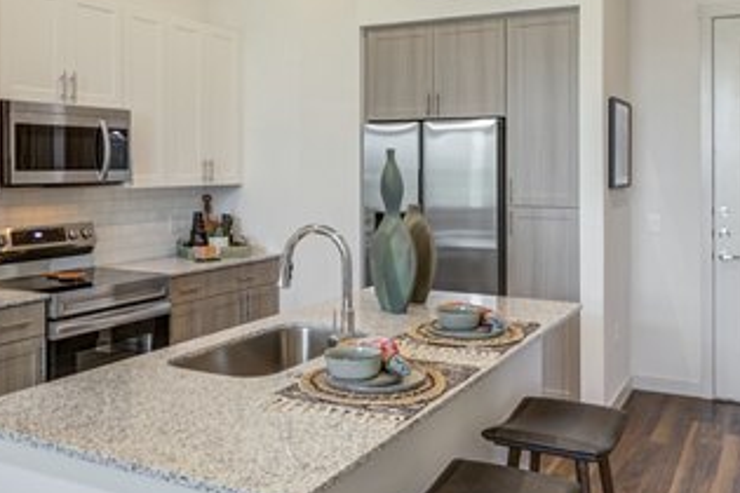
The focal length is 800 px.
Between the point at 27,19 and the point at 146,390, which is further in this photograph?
the point at 27,19

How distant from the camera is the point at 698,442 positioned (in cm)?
434

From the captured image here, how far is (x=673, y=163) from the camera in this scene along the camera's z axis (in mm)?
5126

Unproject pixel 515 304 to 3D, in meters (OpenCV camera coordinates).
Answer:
(0.59, 0.23, 3.28)

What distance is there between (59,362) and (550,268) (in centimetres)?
264

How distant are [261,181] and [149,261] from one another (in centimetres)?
90

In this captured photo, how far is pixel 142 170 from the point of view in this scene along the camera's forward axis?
4.49 m

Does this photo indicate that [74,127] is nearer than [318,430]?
No

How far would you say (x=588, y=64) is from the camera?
438 centimetres

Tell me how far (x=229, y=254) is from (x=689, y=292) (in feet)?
9.61

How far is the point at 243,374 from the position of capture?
2.63 meters

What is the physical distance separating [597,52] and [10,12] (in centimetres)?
300

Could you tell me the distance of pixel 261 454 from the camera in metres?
1.60

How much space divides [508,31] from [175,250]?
2.45 meters

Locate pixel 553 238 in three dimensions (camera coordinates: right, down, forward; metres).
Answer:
(1.05, -0.05, 4.58)

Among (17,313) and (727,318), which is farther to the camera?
(727,318)

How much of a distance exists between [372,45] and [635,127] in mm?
1804

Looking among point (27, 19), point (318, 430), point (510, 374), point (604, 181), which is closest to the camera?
point (318, 430)

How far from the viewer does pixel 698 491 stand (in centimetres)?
369

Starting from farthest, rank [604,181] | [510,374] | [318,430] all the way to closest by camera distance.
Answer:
[604,181]
[510,374]
[318,430]

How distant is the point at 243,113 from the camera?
522 centimetres

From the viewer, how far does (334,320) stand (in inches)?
110

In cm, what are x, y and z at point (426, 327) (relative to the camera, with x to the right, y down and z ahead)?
(19, 27, 275)
